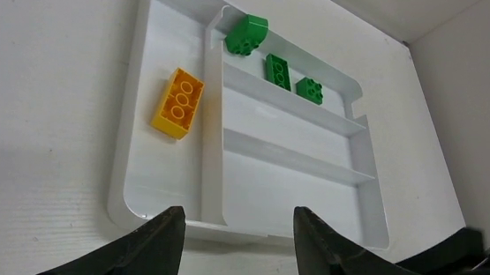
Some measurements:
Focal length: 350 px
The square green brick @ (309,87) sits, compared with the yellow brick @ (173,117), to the right in the photo.
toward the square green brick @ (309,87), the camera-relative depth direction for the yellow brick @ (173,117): farther
